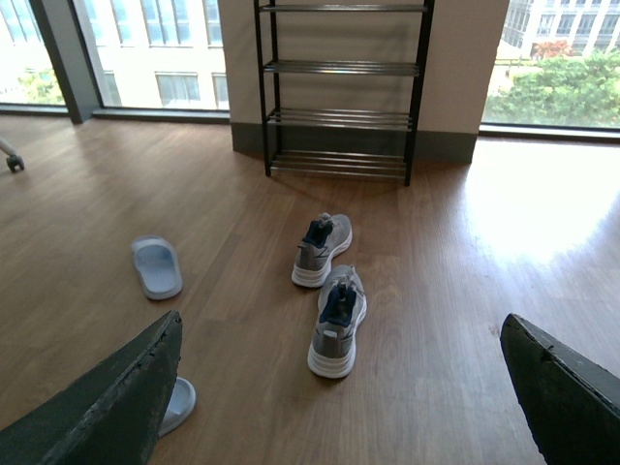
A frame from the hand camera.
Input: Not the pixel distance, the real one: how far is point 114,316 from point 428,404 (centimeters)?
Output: Approx. 65.1 cm
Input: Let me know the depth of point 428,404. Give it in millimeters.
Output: Approx. 645 mm
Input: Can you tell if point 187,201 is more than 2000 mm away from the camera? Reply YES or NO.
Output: NO
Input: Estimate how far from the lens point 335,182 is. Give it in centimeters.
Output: Approx. 136.7 cm
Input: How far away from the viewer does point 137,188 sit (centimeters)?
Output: Approx. 133.2 cm
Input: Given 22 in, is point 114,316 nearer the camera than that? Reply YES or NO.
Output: NO
